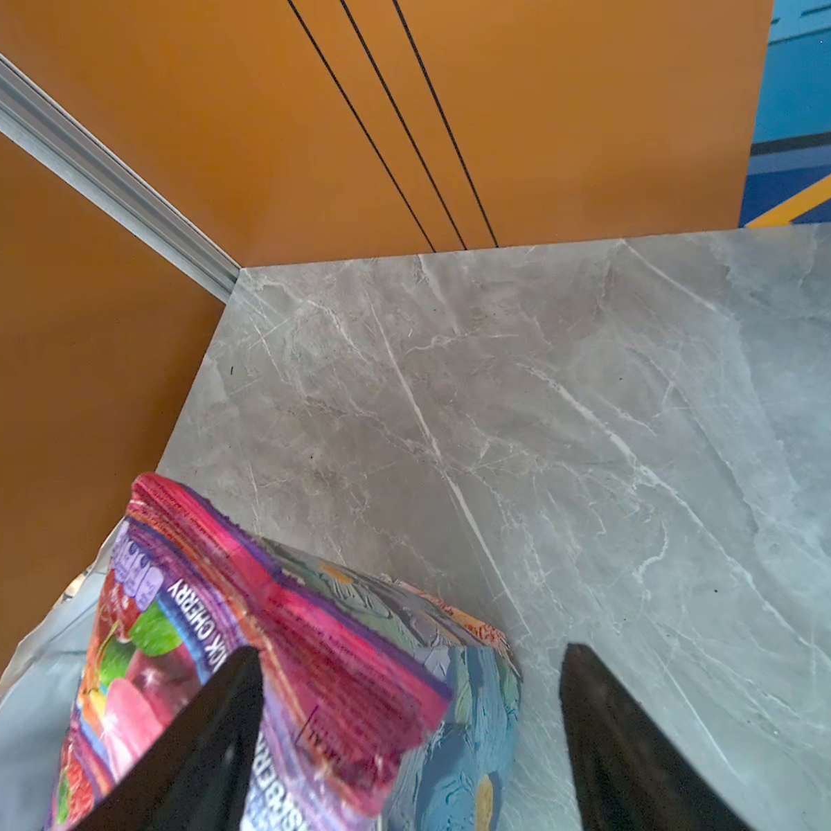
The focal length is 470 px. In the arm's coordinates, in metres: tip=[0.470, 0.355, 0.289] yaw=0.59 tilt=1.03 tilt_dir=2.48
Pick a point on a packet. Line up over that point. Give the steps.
Packet: pixel (336, 670)
Spot straight below the gripper: (454, 667)
Error right in the picture ≈ -0.027 m
Error up in the picture ≈ 0.000 m
Picture right, in the arm's axes = (cos(yaw), sin(yaw)) = (cos(0.59), sin(0.59)) = (0.831, 0.556)
Picture up, in the arm's axes = (-sin(yaw), cos(yaw)) = (-0.556, 0.831)
Move = error right × picture right + error up × picture up = -0.027 × (0.831, 0.556) + 0.000 × (-0.556, 0.831) = (-0.022, -0.015) m
Goal = tip + move = (0.470, 0.355) + (-0.022, -0.015) = (0.448, 0.340) m
Distance to move = √((-0.022)² + (-0.015)²) = 0.027 m
Lined up already (within 0.02 m)? 0.027 ≥ 0.02, so no
